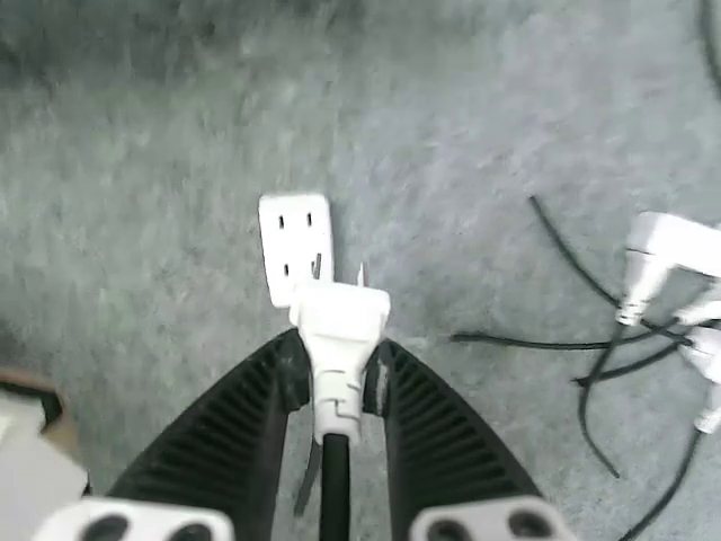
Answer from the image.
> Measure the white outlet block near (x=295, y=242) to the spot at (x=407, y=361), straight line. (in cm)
About 11 centimeters.
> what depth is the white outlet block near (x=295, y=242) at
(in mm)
Approximately 220 millimeters.
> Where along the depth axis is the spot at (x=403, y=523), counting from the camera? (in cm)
It's roughly 8 centimeters from the lens.
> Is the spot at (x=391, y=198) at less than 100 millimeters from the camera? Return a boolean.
false
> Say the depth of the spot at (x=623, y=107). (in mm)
The camera is 253 millimeters from the spot at (x=623, y=107).
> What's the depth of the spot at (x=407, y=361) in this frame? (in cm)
Looks like 12 centimeters.
